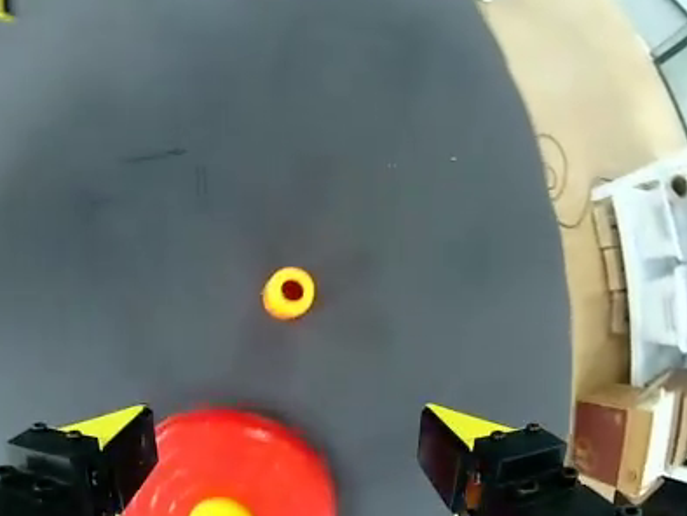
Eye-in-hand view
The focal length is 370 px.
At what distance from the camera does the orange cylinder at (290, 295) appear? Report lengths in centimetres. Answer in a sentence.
From the viewpoint of this photo, the orange cylinder at (290, 295) is 22.4 centimetres away.
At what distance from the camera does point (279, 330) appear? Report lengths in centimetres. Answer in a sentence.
From the viewpoint of this photo, point (279, 330) is 26.0 centimetres away.
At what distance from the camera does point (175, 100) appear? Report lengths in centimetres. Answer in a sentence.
From the viewpoint of this photo, point (175, 100) is 27.4 centimetres away.
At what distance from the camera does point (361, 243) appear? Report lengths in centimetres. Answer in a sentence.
From the viewpoint of this photo, point (361, 243) is 28.3 centimetres away.
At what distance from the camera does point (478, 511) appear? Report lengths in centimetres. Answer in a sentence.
From the viewpoint of this photo, point (478, 511) is 7.5 centimetres away.
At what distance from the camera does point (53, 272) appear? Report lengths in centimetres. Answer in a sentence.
From the viewpoint of this photo, point (53, 272) is 23.0 centimetres away.
